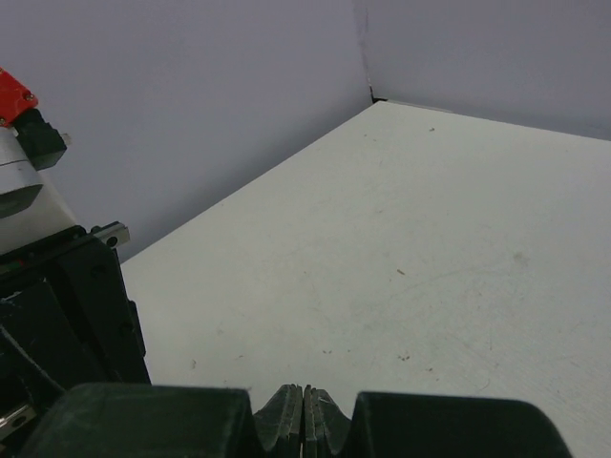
camera to pixel (x=473, y=345) distance pls
(in centimeters) Tell me briefly. In camera coordinates, pixel (x=473, y=345) has a depth of 32.9 cm.
Figure out whether pixel (x=532, y=240) or pixel (x=538, y=145) is nearer the camera. Tell me briefly. Looking at pixel (x=538, y=145) and pixel (x=532, y=240), the camera sits closer to pixel (x=532, y=240).
What's the camera's distance to pixel (x=546, y=412) (centimeters)? Tell me briefly. Pixel (x=546, y=412) lies at roughly 27.4 cm from the camera.
Which has more distance from the camera: pixel (x=245, y=303) or pixel (x=326, y=355)? Tell me briefly. Comparing how far pixel (x=326, y=355) and pixel (x=245, y=303) are from the camera, the farther is pixel (x=245, y=303).
What is the depth value of pixel (x=455, y=261) (centimeters)? Tell me briefly. The camera sees pixel (x=455, y=261) at a depth of 40.4 cm.
Tell me the distance between pixel (x=546, y=412) and pixel (x=473, y=345). (in centimeters) Tell me briefly. Measured point to point, pixel (x=546, y=412) and pixel (x=473, y=345) are 7.0 cm apart.
